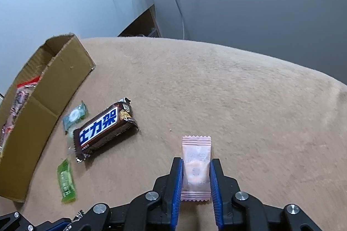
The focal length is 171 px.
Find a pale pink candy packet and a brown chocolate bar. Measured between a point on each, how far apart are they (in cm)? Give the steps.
Pale pink candy packet: pixel (196, 166), depth ≈ 12.7 cm
Brown chocolate bar: pixel (104, 129), depth ≈ 14.2 cm
Difference in the image plane ≈ 8.9 cm
Depth difference = 14.2 − 12.7 = 1.5 cm
Straight-line distance = √(difference in the image plane² + depth difference²) = √(8.9² + 1.5²) = 9.0 cm
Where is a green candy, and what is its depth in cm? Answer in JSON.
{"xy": [65, 181], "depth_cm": 13.8}
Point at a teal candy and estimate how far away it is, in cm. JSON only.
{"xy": [75, 118], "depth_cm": 17.3}
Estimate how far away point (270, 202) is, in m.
0.11
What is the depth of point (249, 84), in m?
0.16
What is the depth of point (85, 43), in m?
0.27
